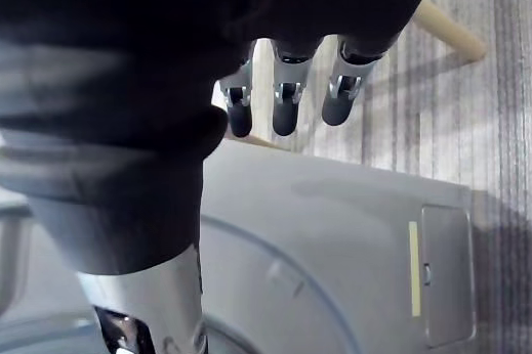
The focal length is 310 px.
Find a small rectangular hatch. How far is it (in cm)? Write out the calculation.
Pixel: (446, 275)
Opposite edges: (443, 206), (449, 343)
Size in pixels = sqrt((449 - 443)**2 + (343 - 206)**2) = 137 px
Actual size ~ 16.1 cm
Depth = focal length * actual size / size in pixels = 310 * 16.1 / 137 = 36.4 cm
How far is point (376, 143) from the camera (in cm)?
56.9
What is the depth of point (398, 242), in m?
0.33
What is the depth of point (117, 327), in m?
0.07
